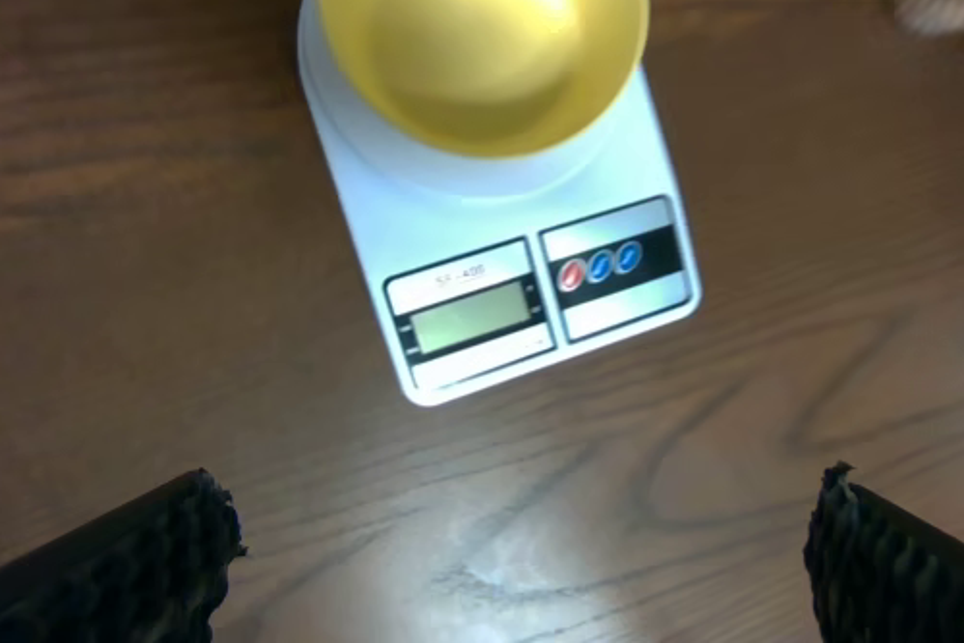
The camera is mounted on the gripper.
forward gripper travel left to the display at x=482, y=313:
7.2 inches
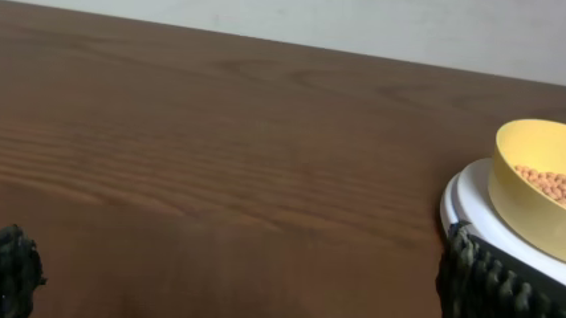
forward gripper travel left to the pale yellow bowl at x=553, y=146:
8.5 inches
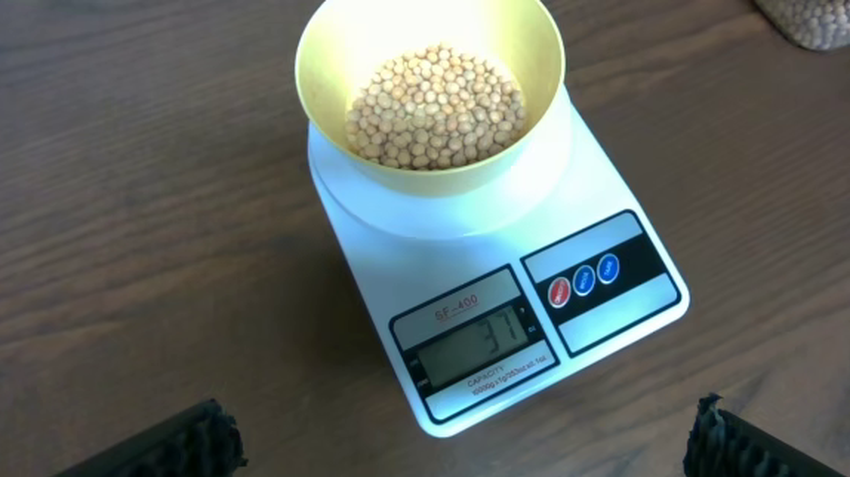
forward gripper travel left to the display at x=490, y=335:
4.9 inches
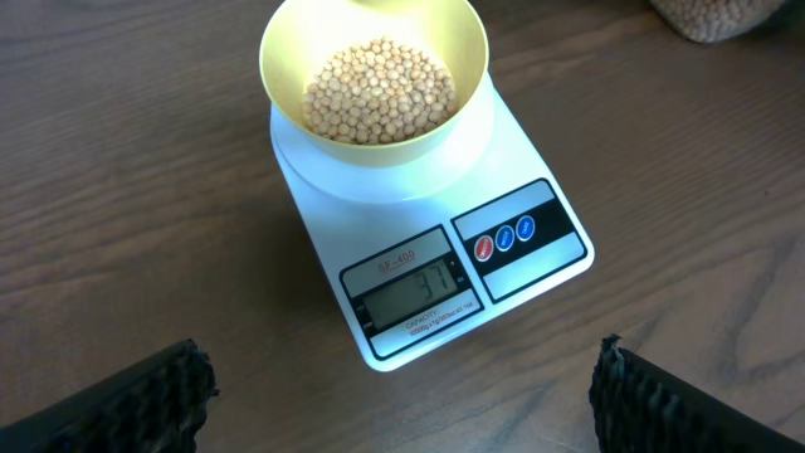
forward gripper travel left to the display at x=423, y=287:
4.9 inches
